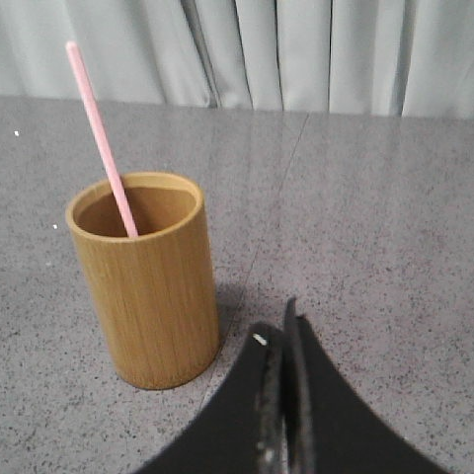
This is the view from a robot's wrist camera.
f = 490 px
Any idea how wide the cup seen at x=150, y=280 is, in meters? 0.076 meters
